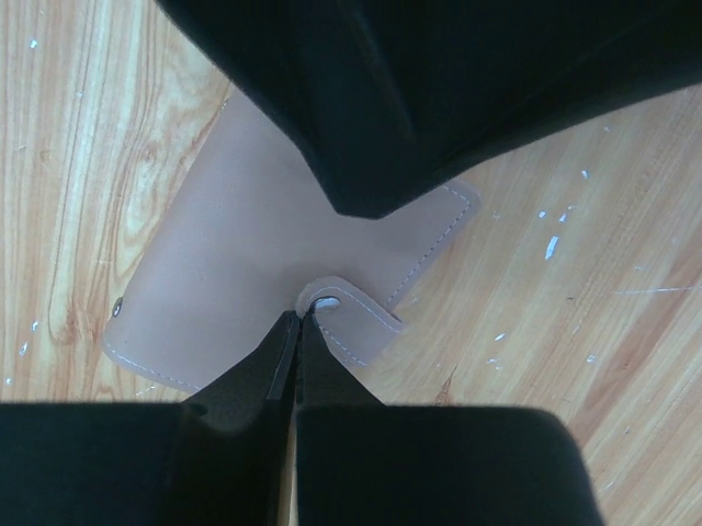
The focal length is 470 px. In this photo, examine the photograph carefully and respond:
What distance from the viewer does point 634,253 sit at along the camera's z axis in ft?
0.57

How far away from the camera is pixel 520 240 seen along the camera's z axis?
0.546 feet

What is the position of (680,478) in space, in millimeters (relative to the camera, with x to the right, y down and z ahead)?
(150, 99, 226)

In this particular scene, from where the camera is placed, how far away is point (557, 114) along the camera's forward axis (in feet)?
0.21

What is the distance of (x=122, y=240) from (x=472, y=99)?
12.2 centimetres

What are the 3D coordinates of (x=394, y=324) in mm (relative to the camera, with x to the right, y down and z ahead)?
(15, 22, 168)

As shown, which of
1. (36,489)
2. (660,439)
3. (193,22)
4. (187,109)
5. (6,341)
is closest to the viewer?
(36,489)

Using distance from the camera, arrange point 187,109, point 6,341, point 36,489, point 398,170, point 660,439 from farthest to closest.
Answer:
1. point 660,439
2. point 6,341
3. point 187,109
4. point 398,170
5. point 36,489

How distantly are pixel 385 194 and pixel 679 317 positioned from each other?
15.3 cm

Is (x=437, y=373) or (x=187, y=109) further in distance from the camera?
(x=437, y=373)

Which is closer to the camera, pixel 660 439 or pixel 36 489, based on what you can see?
pixel 36 489

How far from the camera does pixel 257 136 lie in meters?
0.14

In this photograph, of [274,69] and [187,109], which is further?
[187,109]

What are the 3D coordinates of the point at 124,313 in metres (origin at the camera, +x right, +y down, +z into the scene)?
(-0.078, 0.018, 0.158)

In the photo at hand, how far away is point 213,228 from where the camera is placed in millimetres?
148

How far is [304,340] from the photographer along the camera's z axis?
11.4 cm

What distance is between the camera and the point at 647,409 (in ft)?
0.68

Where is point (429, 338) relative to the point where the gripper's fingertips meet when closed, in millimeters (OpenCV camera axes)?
(46, 9, 30)

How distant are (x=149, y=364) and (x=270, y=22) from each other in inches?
5.27

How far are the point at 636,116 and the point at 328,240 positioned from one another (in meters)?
0.10

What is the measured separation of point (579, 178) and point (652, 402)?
0.11 m

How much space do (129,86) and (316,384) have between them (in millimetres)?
103

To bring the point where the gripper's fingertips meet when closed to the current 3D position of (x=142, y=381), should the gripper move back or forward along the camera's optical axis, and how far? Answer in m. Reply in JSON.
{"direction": "forward", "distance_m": 0.023}

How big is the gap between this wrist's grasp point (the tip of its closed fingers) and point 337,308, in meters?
0.01

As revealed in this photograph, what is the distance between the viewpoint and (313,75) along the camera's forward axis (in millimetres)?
77

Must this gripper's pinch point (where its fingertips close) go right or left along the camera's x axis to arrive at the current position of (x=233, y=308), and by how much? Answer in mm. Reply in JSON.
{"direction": "left", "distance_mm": 23}

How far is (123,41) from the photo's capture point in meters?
0.13
